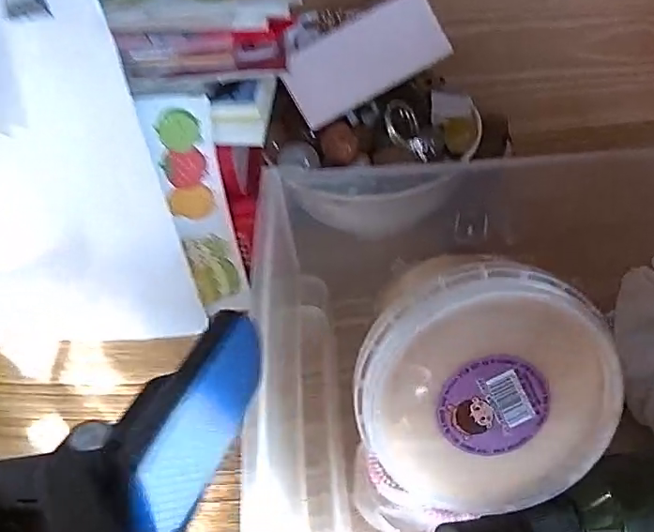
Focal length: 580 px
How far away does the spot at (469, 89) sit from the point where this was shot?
31.8 centimetres.
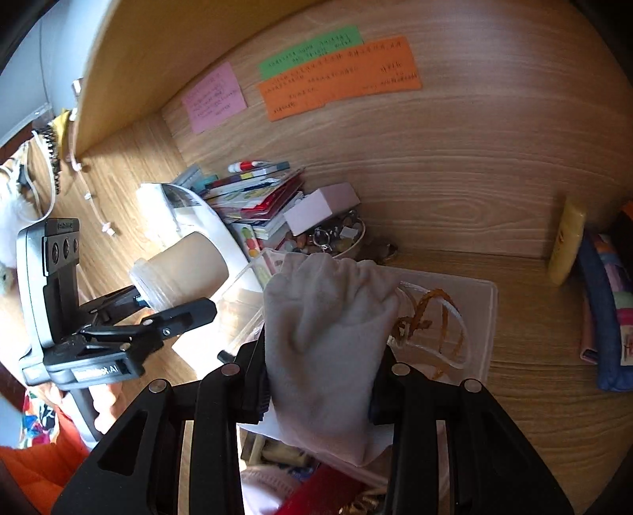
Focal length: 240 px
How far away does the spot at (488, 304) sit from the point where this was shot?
14.9 centimetres.
